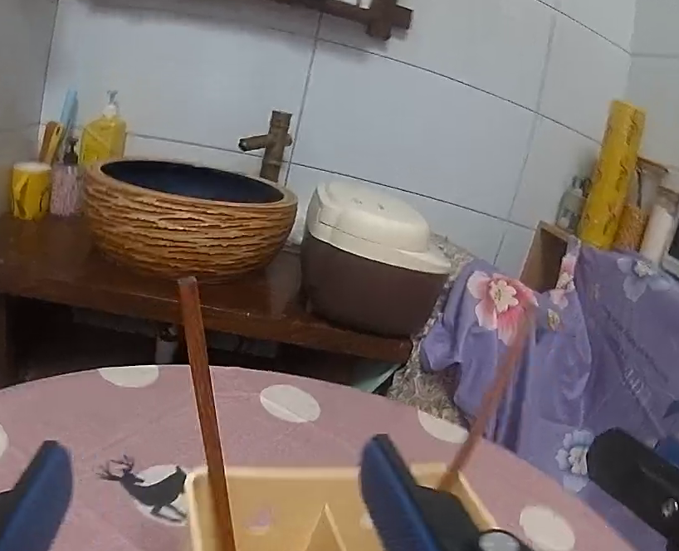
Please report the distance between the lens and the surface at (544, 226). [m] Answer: I'd say 1.311 meters.
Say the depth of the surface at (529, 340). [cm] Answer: About 82.8 centimeters from the camera.
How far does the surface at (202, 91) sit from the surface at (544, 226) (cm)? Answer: Just about 93.4 centimeters.
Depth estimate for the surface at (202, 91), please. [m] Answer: Estimated at 1.057 meters.
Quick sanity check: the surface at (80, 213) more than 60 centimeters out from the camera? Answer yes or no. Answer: yes
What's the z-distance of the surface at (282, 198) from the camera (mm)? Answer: Roughly 903 millimeters.
